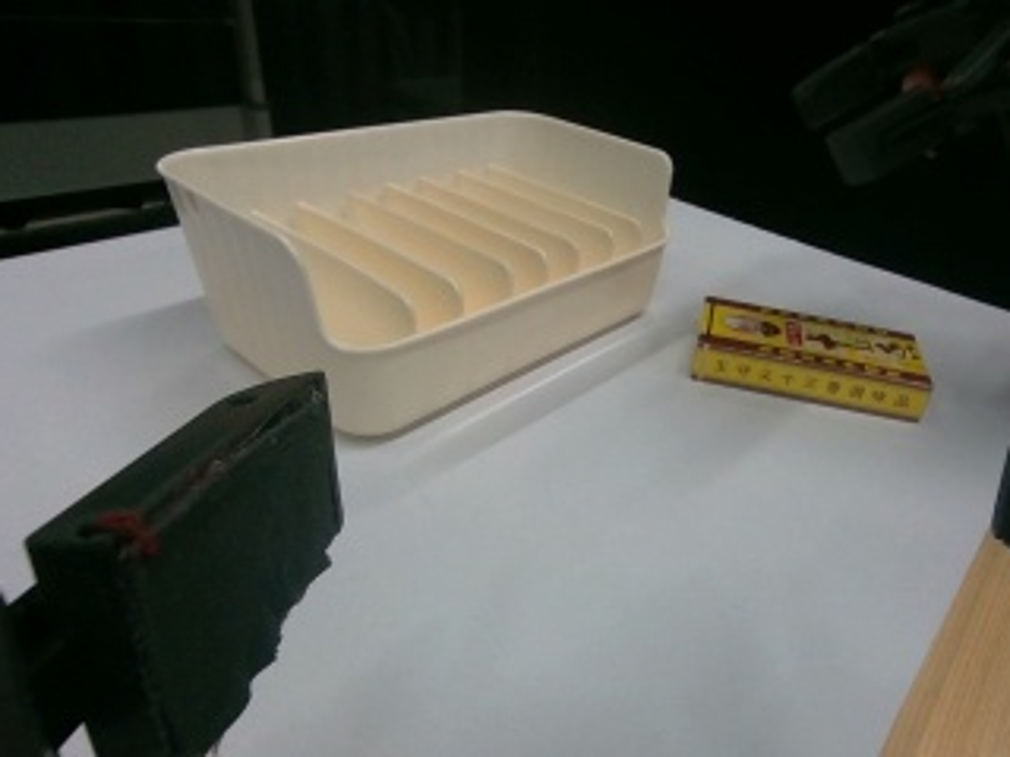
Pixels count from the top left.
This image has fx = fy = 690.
What is the maximum extent of the small yellow-and-red box (centimetres)?
11.8 cm

Point to the cream ribbed tray.
421,238

